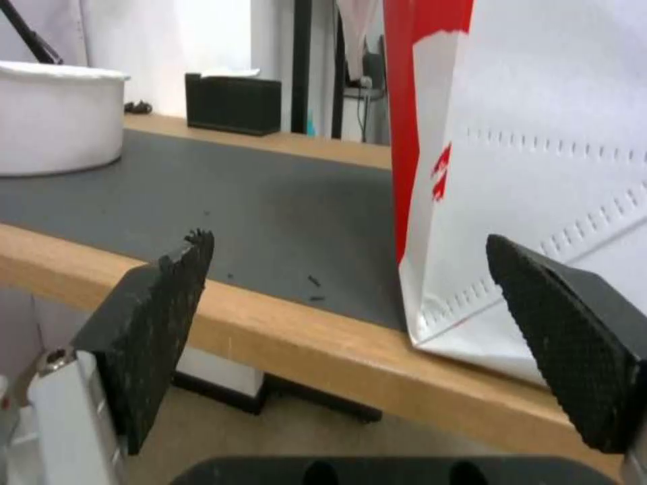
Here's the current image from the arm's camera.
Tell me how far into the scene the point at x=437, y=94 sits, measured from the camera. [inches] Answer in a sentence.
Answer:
The point at x=437, y=94 sits 7.0 in from the camera.
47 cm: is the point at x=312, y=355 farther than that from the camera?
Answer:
No
